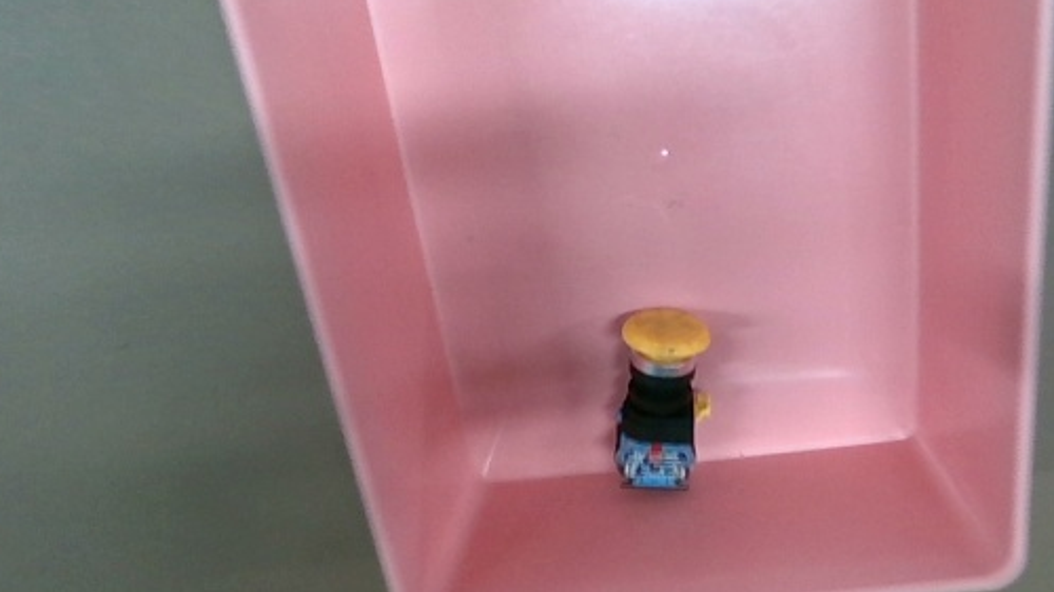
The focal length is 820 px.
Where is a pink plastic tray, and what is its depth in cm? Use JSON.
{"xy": [580, 74], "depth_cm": 33.3}
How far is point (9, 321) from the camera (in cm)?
37.8
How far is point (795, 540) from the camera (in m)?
0.34
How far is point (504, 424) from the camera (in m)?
0.40
